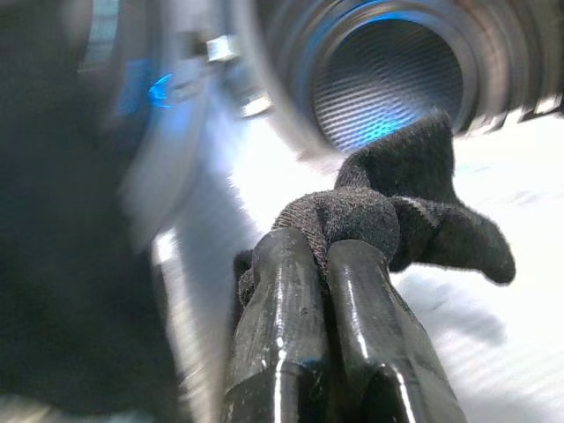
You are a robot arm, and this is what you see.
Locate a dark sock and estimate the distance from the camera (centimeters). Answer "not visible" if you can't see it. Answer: (x=397, y=211), 10.9 cm
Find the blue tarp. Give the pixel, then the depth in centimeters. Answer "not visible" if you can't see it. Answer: not visible
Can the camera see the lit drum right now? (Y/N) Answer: Y
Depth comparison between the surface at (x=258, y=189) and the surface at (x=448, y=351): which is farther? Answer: The surface at (x=258, y=189)
